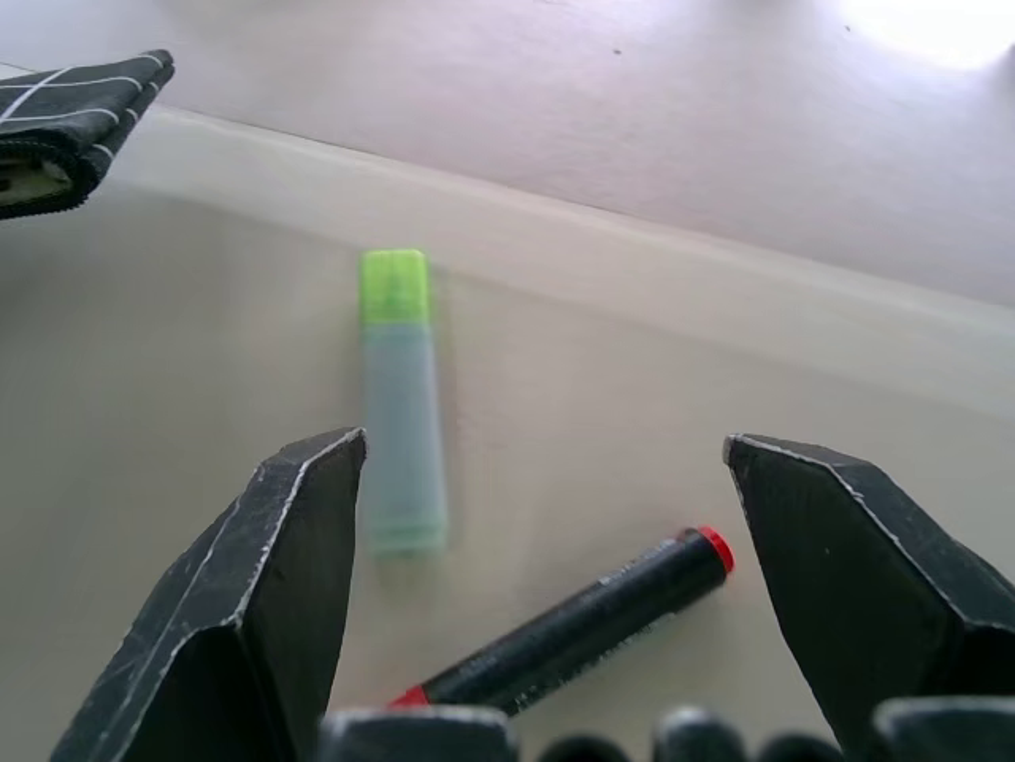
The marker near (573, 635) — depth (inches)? About 5.6 inches.
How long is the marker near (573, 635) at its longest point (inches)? About 2.9 inches.
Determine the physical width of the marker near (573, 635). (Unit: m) About 0.015 meters.
